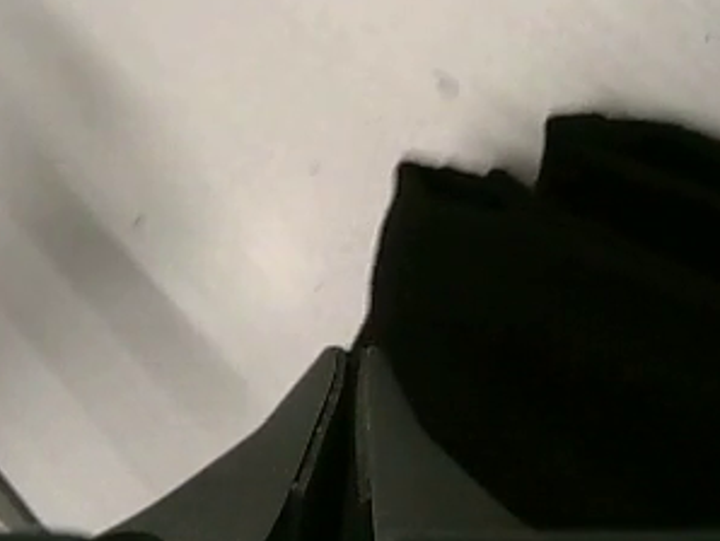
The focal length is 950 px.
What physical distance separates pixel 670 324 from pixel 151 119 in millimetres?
145

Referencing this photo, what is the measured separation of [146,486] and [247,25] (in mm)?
184

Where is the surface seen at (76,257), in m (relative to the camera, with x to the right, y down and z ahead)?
(-0.088, -0.004, 0.297)

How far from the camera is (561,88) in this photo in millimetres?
159

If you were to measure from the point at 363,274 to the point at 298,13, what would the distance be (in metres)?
0.058

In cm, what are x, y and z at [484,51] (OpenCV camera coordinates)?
(2.2, -3.9, 16.7)

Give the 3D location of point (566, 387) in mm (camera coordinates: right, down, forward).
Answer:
(37, 21, 167)

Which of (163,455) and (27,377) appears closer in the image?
(163,455)

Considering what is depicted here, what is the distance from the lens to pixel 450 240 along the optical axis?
0.170 m

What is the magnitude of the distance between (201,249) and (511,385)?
0.107 m

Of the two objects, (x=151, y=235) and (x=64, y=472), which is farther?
(x=64, y=472)

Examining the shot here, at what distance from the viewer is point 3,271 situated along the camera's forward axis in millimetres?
336

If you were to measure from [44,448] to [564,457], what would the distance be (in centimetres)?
26.1

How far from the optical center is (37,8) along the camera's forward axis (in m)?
0.257

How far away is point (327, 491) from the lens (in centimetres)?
8.9

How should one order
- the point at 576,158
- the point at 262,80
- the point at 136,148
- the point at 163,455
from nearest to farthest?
1. the point at 576,158
2. the point at 262,80
3. the point at 136,148
4. the point at 163,455

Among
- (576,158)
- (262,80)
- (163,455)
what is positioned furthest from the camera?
(163,455)

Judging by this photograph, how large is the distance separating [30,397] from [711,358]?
28.5cm

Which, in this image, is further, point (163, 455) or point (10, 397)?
point (10, 397)

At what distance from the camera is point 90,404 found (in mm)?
333

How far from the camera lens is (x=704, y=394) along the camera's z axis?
153 millimetres

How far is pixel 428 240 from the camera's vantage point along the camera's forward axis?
172mm

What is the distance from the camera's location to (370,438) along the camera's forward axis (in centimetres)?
10.3
